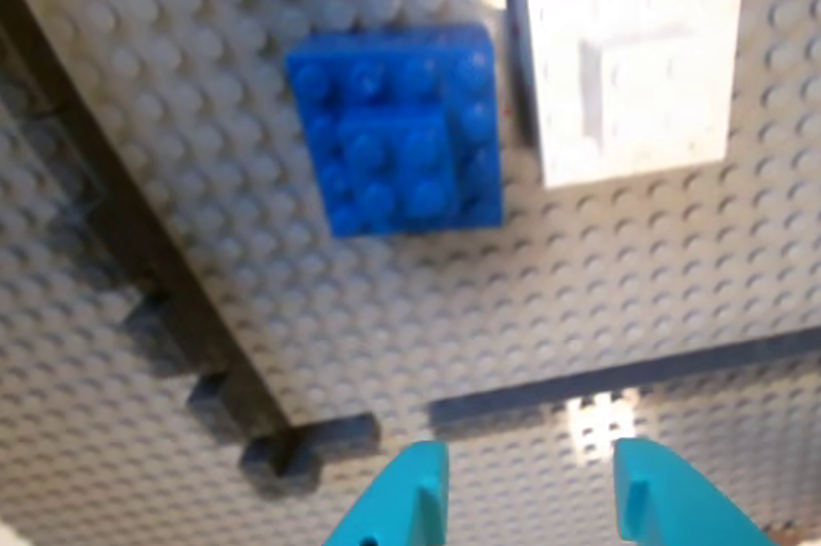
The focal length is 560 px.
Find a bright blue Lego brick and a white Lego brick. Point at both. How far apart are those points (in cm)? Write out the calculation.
Bright blue Lego brick: pixel (395, 106), depth ≈ 8.2 cm
White Lego brick: pixel (628, 50), depth ≈ 7.3 cm
Difference in the image plane ≈ 3.2 cm
Depth difference = 8.2 - 7.3 = 0.9 cm
Distance = sqrt(difference in the image plane^2 + depth difference^2) = sqrt(3.2^2 + 0.9^2) = 3.3 cm
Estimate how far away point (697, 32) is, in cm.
7.5
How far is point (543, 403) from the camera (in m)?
0.142
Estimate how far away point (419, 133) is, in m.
0.077
